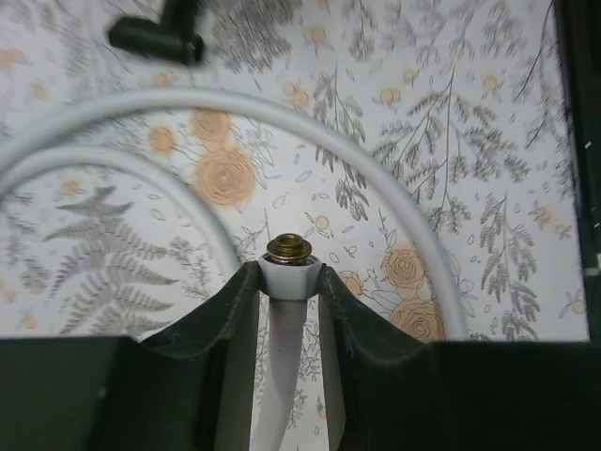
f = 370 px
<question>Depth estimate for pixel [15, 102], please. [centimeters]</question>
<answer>Maybe 28.3 cm.</answer>
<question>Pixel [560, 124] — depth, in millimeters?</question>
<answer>The camera is 244 mm from pixel [560, 124].</answer>
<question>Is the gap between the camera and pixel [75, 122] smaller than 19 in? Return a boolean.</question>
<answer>True</answer>
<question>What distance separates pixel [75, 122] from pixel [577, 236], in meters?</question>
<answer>Roughly 0.366 m in a straight line.</answer>
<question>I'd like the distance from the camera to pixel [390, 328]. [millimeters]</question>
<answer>It's about 84 mm away.</answer>
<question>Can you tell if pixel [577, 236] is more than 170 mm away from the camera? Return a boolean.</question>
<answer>True</answer>
